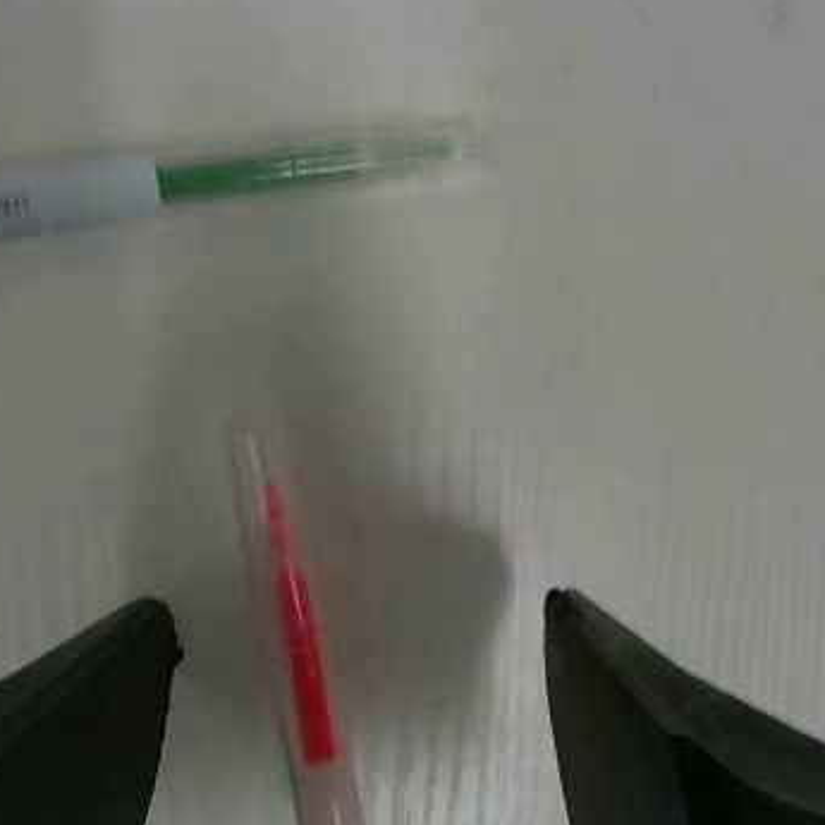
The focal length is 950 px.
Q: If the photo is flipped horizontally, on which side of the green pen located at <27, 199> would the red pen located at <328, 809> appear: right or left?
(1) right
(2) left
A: 2
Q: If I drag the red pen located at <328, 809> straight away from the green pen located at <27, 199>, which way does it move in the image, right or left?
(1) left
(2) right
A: 2
